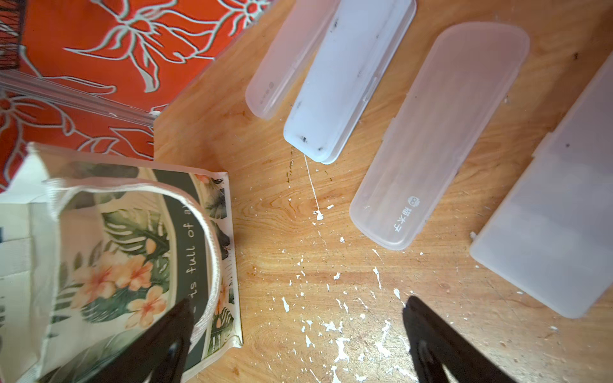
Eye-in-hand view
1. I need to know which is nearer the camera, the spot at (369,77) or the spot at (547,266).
the spot at (547,266)
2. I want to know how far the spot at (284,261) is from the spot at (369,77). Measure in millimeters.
263 millimetres
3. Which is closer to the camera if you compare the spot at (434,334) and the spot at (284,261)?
the spot at (434,334)
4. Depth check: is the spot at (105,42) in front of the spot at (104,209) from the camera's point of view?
nope
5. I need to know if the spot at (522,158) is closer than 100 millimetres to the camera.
nope
